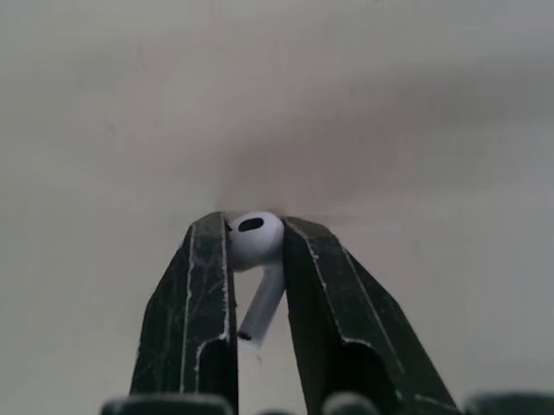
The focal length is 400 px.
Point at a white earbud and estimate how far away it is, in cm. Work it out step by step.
Location: (256, 233)
Edge pixels: (256, 213), (258, 347)
Span in pixels = sqrt((258 - 256)^2 + (347 - 213)^2) = 134 px
Physical span ≈ 3.1 cm
Distance from the camera = focal length * physical span / span in pixels = 400 * 3.1 / 134 = 9.3 cm
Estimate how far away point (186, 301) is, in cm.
6.5
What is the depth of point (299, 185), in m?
0.105
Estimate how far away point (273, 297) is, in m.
0.094
